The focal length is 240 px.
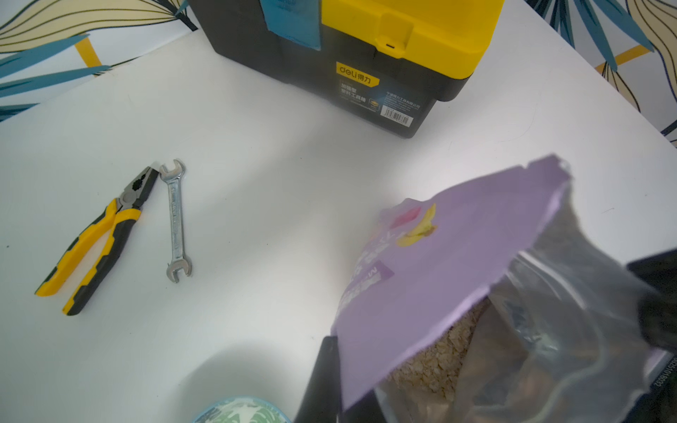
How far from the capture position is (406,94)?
0.884 ft

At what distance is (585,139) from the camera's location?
357mm

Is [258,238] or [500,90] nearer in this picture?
[258,238]

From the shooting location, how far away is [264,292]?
0.287 metres

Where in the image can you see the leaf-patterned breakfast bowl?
(238,412)

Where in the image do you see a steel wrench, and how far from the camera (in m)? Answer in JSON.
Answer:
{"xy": [176, 219], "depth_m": 0.301}

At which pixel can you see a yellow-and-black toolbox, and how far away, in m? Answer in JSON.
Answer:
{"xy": [359, 55], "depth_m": 0.241}

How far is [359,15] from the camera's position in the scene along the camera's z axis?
0.201 meters

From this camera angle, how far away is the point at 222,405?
21.6cm

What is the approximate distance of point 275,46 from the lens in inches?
11.42

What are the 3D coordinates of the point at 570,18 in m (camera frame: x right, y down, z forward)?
(0.415, -0.321, 0.423)

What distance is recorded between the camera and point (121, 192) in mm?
296

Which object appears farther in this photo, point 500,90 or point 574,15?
point 574,15

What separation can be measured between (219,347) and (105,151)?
295mm

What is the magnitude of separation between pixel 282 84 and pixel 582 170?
1.505 ft

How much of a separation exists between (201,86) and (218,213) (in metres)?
0.191

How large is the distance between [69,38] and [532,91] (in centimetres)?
67.8

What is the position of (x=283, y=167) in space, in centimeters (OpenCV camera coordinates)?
(-7.6, -5.4, 32.8)

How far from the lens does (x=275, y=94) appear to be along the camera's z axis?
14.06 inches

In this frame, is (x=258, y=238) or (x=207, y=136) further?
(x=207, y=136)
